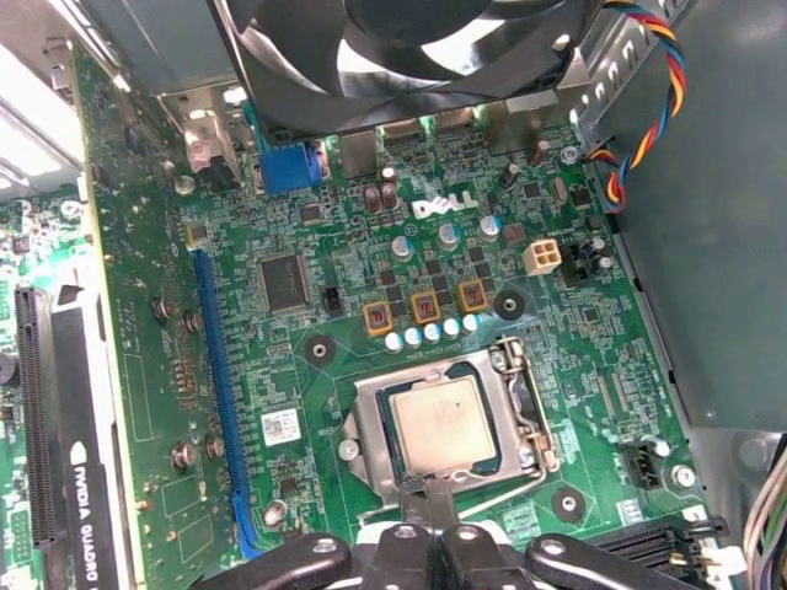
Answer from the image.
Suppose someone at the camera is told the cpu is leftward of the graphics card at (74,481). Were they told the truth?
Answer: No
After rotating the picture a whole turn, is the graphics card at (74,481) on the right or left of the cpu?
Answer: Left
